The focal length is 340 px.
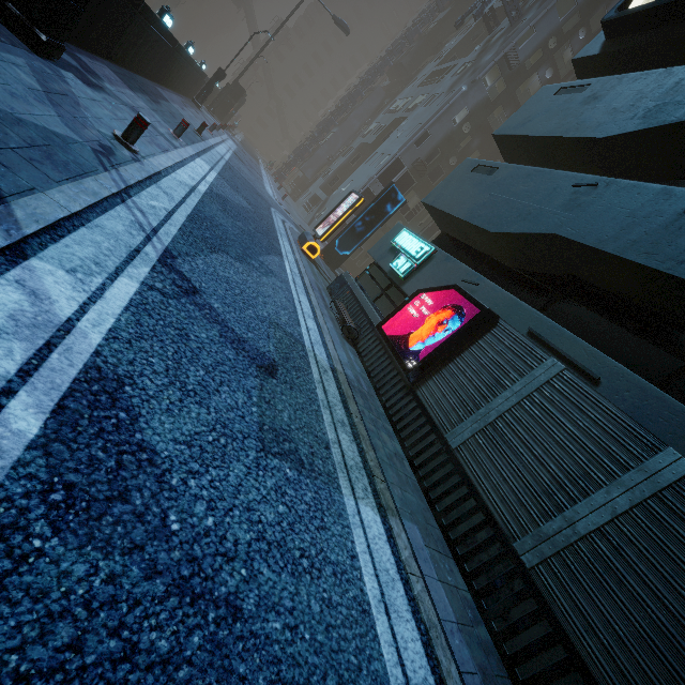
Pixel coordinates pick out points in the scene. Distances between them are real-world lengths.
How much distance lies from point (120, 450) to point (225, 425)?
39.0 inches

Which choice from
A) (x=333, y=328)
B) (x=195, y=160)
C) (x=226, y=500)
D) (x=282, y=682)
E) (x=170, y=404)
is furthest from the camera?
(x=195, y=160)

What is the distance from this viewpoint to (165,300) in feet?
12.2

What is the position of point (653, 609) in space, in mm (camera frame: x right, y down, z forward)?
(3067, 2634, 3379)

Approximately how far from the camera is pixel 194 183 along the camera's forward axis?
8305 mm

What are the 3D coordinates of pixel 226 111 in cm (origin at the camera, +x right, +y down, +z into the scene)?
(-1173, -2330, 3459)

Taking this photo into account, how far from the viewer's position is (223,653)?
1.79 metres

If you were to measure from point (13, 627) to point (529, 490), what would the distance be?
516 centimetres

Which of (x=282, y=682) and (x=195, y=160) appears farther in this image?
(x=195, y=160)

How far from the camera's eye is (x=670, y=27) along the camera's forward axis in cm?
838

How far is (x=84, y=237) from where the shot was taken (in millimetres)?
3395

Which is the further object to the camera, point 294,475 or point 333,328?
point 333,328

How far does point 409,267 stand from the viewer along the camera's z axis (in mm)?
9758

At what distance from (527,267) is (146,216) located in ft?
27.3

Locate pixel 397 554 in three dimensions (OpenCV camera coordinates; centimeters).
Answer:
(62, 240, 386)

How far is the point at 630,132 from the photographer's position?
7.29 meters

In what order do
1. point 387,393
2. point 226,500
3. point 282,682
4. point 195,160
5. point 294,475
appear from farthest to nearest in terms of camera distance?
point 195,160
point 387,393
point 294,475
point 226,500
point 282,682

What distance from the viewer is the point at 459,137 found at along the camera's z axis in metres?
25.6

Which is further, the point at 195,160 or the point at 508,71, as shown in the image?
the point at 508,71

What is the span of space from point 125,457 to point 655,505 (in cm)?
520

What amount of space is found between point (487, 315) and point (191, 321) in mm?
5458

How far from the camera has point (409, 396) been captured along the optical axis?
23.2 feet

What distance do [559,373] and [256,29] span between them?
81535mm
